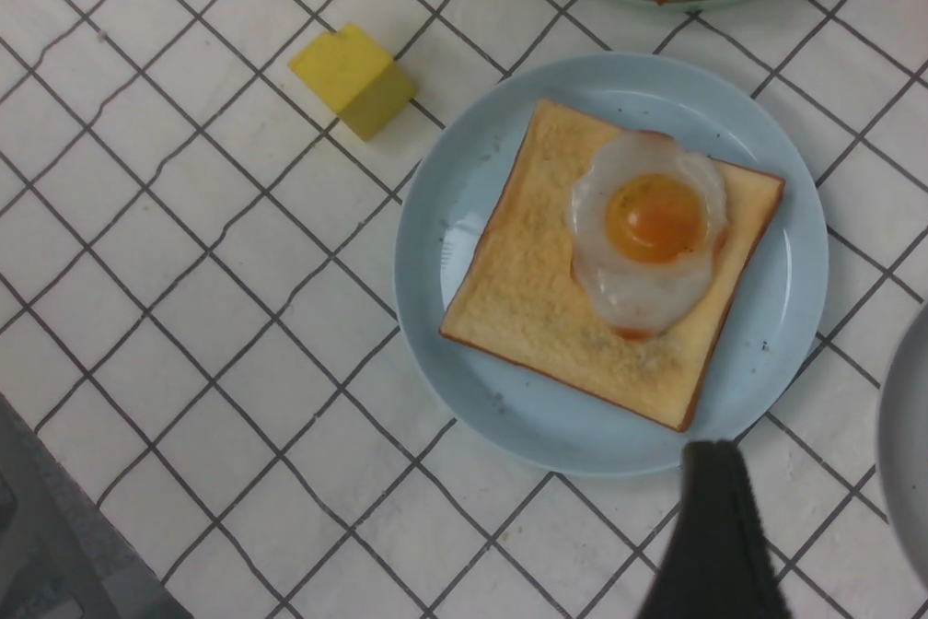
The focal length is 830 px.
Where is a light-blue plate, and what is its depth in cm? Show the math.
Position in the image: (555, 426)
Endpoints: (415, 359), (804, 167)
Size in the image = √((804 - 415)² + (359 - 167)²) = 434 px
Actual size ≈ 18.7 cm
Distance from the camera = focal length × actual size / size in the image = 830 × 18.7 / 434 = 35.8 cm
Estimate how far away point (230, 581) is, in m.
0.369
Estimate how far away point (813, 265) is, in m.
0.353
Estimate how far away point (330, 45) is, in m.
0.381
